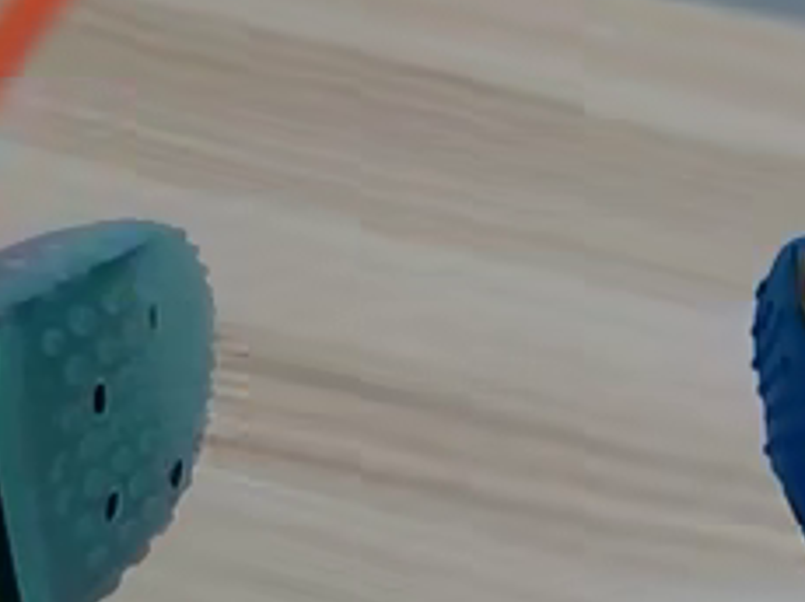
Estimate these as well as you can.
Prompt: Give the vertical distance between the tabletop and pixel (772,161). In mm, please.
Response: around 0 mm

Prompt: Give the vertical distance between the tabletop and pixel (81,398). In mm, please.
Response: around 214 mm

